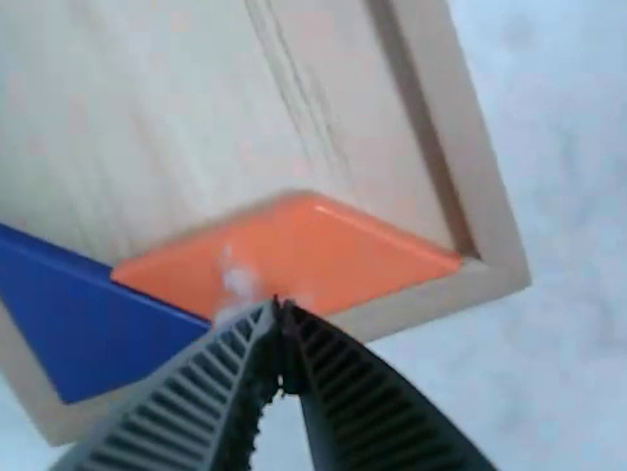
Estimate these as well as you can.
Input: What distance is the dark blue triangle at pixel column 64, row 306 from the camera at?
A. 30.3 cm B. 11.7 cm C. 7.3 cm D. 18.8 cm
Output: B
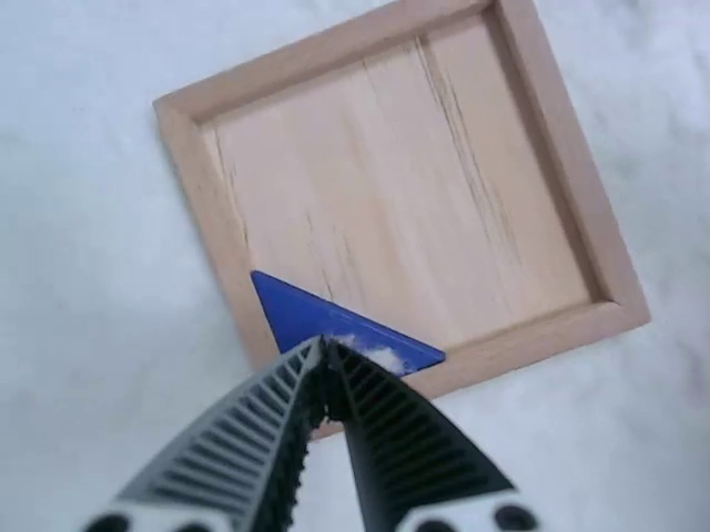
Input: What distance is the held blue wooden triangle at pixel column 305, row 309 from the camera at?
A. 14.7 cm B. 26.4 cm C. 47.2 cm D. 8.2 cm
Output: A
